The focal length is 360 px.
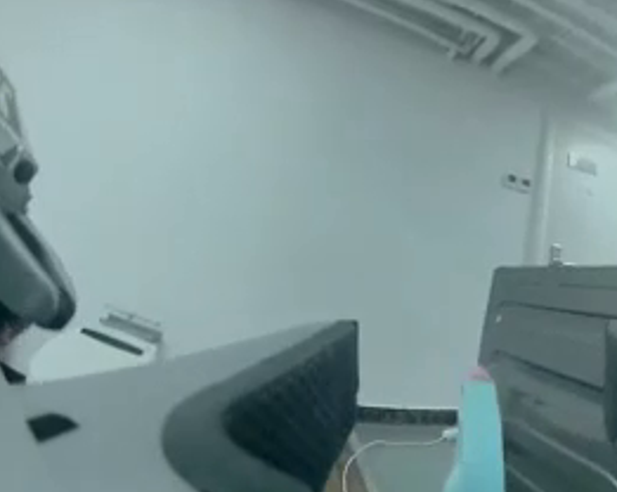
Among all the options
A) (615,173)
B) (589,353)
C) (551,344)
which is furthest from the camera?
(615,173)

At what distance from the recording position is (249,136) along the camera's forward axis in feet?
6.454

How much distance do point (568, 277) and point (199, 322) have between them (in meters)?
1.846

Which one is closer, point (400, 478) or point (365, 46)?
point (400, 478)

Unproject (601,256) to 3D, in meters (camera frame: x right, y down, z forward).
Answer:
(1.889, 0.179, 1.867)

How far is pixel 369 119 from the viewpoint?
6.356 ft

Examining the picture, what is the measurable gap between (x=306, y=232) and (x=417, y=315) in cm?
74.0

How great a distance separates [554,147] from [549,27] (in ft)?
2.691

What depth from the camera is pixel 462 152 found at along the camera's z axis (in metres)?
1.918

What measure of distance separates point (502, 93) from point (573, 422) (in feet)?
7.044

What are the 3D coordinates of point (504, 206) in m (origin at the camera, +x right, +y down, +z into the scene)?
(1.139, -0.198, 1.907)

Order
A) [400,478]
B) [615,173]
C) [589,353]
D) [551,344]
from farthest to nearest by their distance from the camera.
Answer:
[615,173] → [400,478] → [551,344] → [589,353]

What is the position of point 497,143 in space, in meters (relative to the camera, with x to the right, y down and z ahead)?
(1.118, -0.610, 1.903)

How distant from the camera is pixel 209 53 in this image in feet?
6.472

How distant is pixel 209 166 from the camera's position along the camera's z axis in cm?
197.7

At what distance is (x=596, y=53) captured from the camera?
1.455m

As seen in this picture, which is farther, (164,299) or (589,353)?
(164,299)

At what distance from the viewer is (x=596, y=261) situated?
6.133 ft

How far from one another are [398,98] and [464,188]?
66.8 centimetres

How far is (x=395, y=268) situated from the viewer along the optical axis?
1943 mm

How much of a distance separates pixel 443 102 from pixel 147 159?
1689 millimetres

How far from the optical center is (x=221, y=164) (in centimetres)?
197.6

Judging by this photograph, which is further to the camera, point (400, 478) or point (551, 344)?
point (400, 478)
